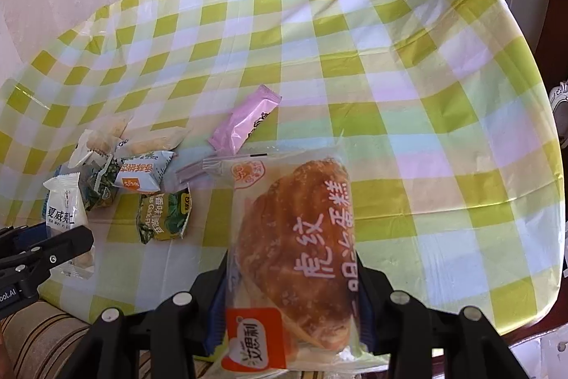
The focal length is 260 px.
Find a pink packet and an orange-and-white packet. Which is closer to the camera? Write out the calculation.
Pink packet: pixel (246, 119), depth ≈ 24.1 cm
Orange-and-white packet: pixel (140, 175), depth ≈ 20.6 cm
Comparison: 20.6 < 24.1
Answer: orange-and-white packet
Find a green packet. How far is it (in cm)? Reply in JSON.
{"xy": [165, 219], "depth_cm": 18.6}
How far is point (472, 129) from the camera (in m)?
0.22
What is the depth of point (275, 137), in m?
0.25
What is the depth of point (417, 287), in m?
0.15
